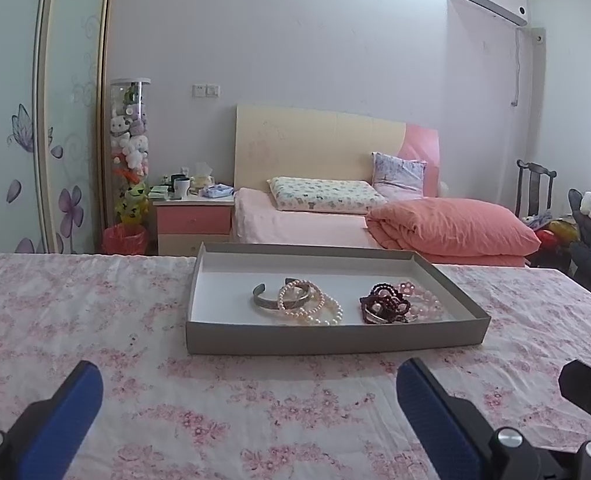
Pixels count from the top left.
<question>From where the camera stands, is the spot at pixel <233, 220> or the spot at pixel <156, 334> closer?
a) the spot at pixel <233, 220>
b) the spot at pixel <156, 334></question>
<answer>b) the spot at pixel <156, 334></answer>
<question>In this picture, how far from the camera is the spot at pixel <300, 230>?
a) 166cm
b) 320cm</question>
<answer>a) 166cm</answer>
<question>So how far away from us is the spot at pixel <140, 448> in this picture?
a) 19cm
b) 34cm
c) 60cm</question>
<answer>a) 19cm</answer>
<question>Estimate the camera's range to the spot at pixel <76, 304>.
a) 35cm
b) 25cm</question>
<answer>a) 35cm</answer>
<question>When you look at this photo, can you tell me which of the two, the spot at pixel <265, 299> or the spot at pixel <226, 148>, is positioned farther away from the camera that took it?
a) the spot at pixel <265, 299>
b) the spot at pixel <226, 148></question>
<answer>b) the spot at pixel <226, 148></answer>
